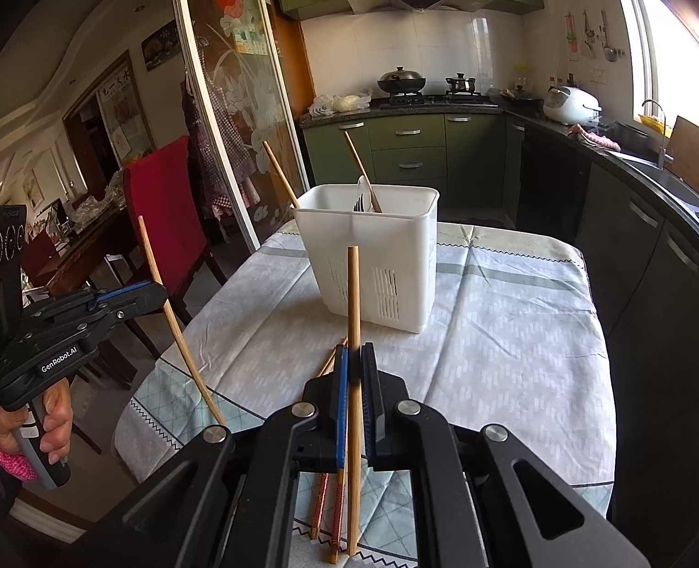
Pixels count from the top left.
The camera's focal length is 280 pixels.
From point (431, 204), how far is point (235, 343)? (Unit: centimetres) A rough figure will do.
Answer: It's about 31 centimetres.
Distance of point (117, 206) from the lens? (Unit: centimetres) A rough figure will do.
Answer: About 131 centimetres from the camera.
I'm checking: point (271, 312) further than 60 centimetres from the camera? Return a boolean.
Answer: false
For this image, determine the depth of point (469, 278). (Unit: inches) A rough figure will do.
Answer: Point (469, 278) sits about 15 inches away.
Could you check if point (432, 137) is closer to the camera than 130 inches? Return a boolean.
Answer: true
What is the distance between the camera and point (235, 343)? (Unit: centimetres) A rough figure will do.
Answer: It's 36 centimetres away.
